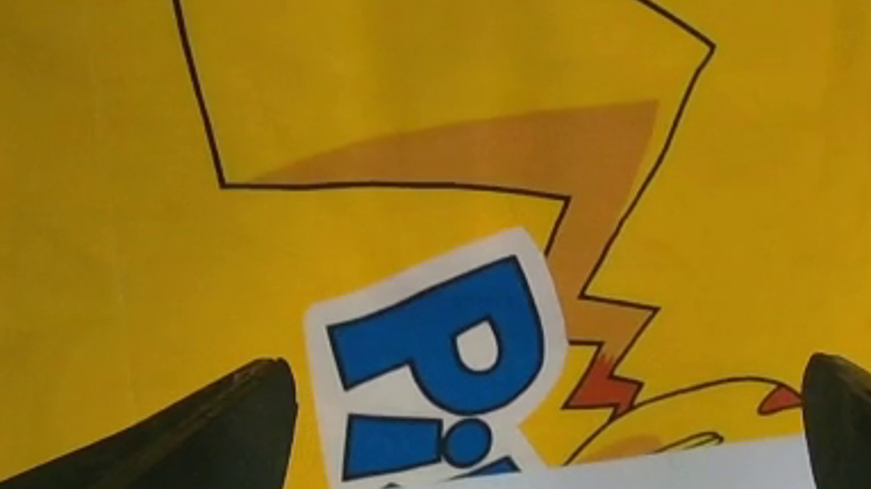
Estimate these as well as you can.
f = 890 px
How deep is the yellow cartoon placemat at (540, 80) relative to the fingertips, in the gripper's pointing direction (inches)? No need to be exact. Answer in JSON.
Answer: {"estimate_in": 5}
